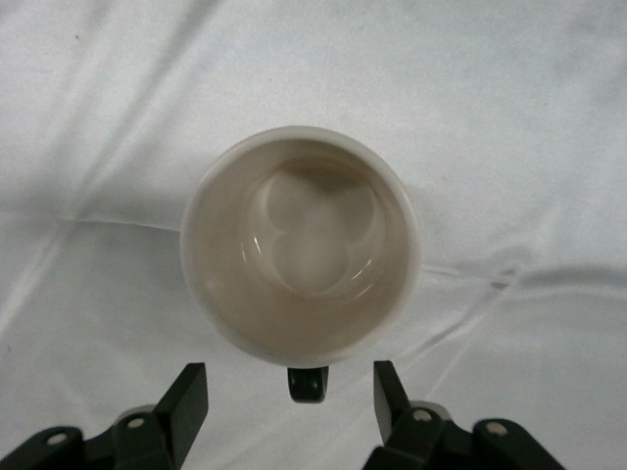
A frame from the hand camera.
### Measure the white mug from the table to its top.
Its top is 88 millimetres up.

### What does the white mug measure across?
Maybe 101 millimetres.

